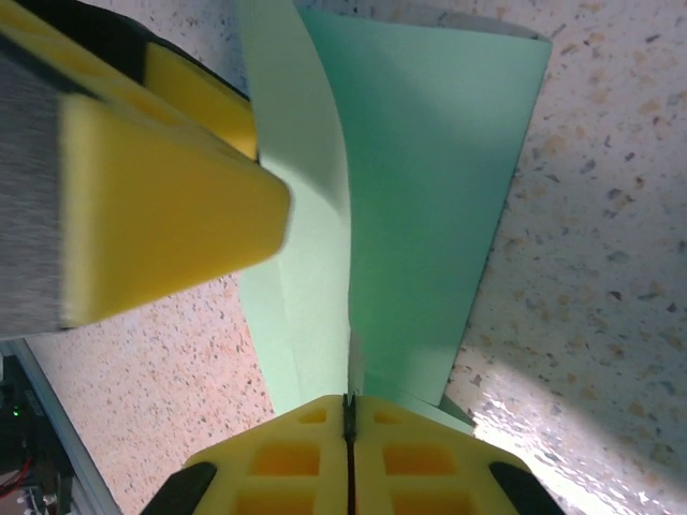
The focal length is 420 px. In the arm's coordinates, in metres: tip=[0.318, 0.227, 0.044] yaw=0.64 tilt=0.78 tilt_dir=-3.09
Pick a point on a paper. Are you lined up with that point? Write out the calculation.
Paper: pixel (427, 106)
Spot straight below the gripper: (432, 375)
Offset right in the image ≈ 0.000 m
Offset up in the image ≈ 0.076 m
Image right, in the arm's axes = (cos(yaw), sin(yaw)) = (cos(0.64), sin(0.64)) = (0.802, 0.597)
Image up, in the arm's axes = (-sin(yaw), cos(yaw)) = (-0.597, 0.802)
Move = offset right × image right + offset up × image up = 0.000 × (0.802, 0.597) + 0.076 × (-0.597, 0.802) = (-0.045, 0.061) m
Goal = tip + move = (0.318, 0.227) + (-0.045, 0.061) = (0.273, 0.288) m
Distance to move = √((-0.045)² + 0.061²) = 0.076 m
Lined up (within 0.02 m)? 0.076 ≥ 0.02, so no
